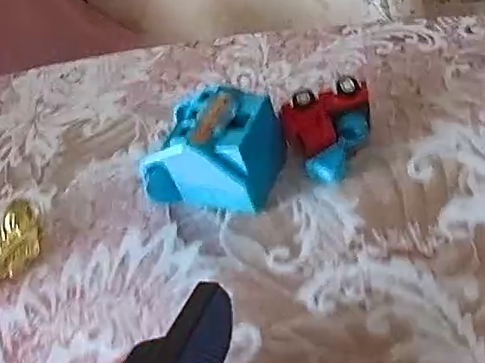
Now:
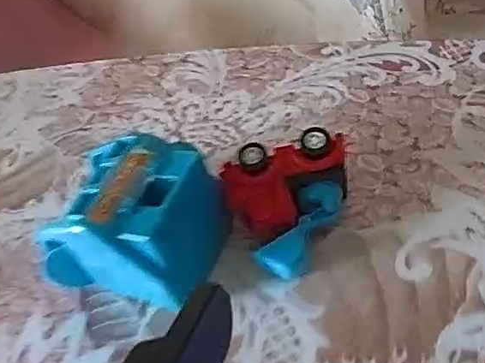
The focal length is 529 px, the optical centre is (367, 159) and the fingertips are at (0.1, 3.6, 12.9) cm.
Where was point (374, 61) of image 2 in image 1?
[384, 36]
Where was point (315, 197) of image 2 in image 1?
[348, 125]
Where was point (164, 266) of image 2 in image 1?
[246, 172]
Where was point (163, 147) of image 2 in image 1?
[238, 93]
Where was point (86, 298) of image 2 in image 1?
[174, 212]
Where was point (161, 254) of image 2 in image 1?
[244, 163]
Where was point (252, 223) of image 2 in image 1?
[304, 144]
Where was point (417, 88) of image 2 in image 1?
[417, 53]
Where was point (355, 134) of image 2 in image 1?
[373, 87]
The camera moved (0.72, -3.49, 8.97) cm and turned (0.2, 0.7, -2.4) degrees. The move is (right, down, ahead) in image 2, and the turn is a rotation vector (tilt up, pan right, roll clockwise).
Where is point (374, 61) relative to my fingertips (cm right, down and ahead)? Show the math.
Match in image 1: (384, 36)
Lens distortion: too large to triangulate
Depth by eye ~ 30.8 cm
Right of the camera = (x - centre x) * depth / focal length = (374 - 367) * 30.8 / 529 = 0.4 cm
Down from the camera = (y - centre y) * depth / focal length = (61 - 159) * 30.8 / 529 = -5.7 cm
Offset = (right, down, depth) - fingertips = (0.4, -5.7, 30.8) - (0.1, 3.6, 12.9) = (0.3, -9.3, 17.9) cm
Would closing now pinch that exact spot? no
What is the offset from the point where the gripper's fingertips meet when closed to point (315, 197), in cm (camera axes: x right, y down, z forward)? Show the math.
Match in image 1: (348, 125)
Lens distortion: small
Without the rotation = (348, 125) rotated by (-0.2, -0.7, 2.4) degrees = (343, 126)
Parallax in y = 126 - 197 = -71 px
Pixels from centre = 126 - 159 = -33 px
Depth = (focal length * move down - pixels from centre * move ahead) / parallax = (529 * (-3.49) - (-33) * 8.97) / (-71) = (-1846.21 - (-296.01)) / (-71) = -1550.2 / (-71) = 21.8 cm
Right of the camera = (x - centre x) * depth / focal length = (315 - 367) * 21.8 / 529 = -2.1 cm
Down from the camera = (y - centre y) * depth / focal length = (197 - 159) * 21.8 / 529 = 1.6 cm
Offset = (right, down, depth) - fingertips = (-2.1, 1.6, 21.8) - (0.1, 3.6, 12.9) = (-2.2, -2.0, 8.9) cm
Would closing now pinch that exact spot? no
